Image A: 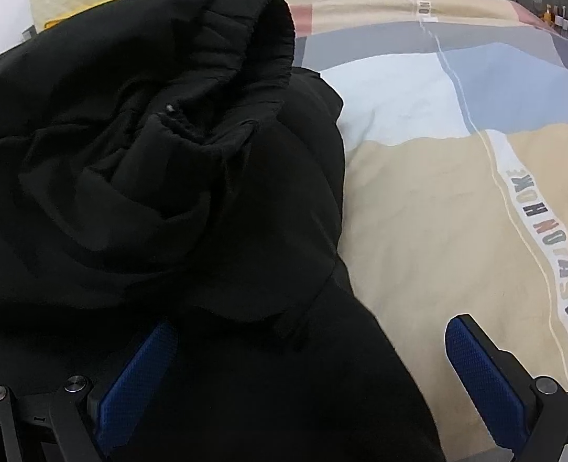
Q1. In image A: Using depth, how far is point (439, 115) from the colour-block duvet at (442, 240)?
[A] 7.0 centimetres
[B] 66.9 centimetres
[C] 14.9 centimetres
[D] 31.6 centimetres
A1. C

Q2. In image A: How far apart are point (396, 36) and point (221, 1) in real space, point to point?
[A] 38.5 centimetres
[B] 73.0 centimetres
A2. A

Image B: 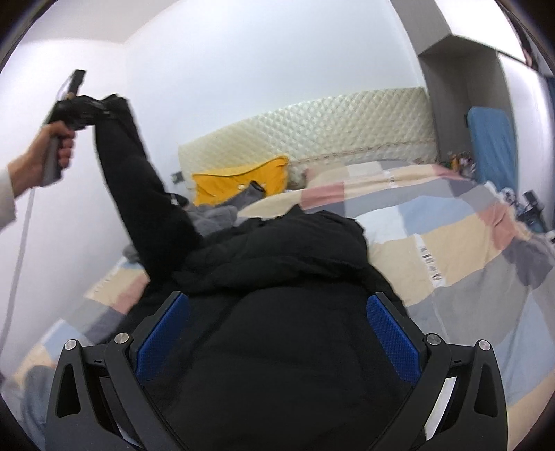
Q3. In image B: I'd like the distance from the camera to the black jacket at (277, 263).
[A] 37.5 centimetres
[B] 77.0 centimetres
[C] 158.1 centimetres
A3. A

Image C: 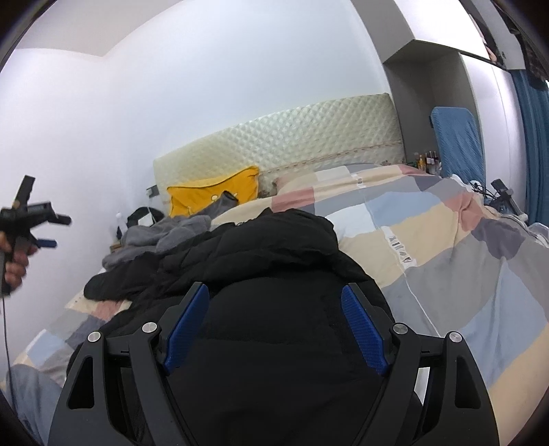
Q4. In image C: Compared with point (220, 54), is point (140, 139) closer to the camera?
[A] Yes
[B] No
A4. B

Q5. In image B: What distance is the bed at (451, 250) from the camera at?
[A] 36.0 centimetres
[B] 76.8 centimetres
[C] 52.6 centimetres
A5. A

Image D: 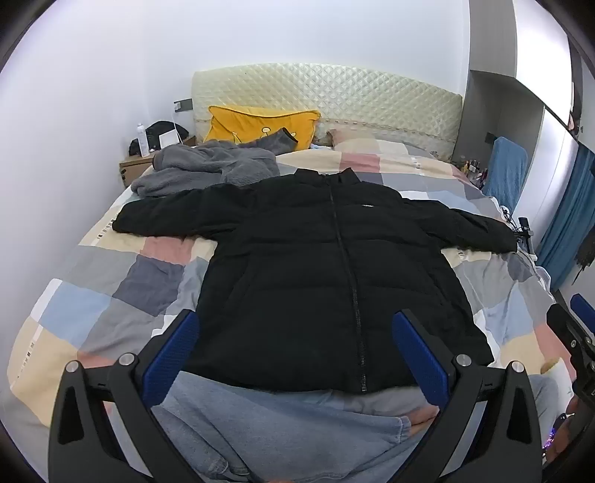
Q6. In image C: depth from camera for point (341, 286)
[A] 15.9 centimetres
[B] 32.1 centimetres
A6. B

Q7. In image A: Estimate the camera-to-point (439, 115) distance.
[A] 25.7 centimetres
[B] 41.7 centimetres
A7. A

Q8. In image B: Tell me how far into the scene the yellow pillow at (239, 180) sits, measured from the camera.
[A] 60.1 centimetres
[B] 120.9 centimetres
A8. B

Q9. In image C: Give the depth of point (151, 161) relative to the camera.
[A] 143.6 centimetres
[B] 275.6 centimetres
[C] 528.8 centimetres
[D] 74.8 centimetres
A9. A

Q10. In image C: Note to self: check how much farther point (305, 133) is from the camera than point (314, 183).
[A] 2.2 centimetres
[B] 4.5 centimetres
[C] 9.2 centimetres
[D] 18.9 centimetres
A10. D

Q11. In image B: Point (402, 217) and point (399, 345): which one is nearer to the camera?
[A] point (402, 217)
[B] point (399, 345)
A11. B

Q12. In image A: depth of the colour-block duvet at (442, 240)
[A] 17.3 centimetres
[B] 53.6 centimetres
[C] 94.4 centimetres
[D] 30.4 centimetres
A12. A

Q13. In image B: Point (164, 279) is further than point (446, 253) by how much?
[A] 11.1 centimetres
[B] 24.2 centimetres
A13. A

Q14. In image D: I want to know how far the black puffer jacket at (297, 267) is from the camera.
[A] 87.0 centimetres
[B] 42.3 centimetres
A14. B

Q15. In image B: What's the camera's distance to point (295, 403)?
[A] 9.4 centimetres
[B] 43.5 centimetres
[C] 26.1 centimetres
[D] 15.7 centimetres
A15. D

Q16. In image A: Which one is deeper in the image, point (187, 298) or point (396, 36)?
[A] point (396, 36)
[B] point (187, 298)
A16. A

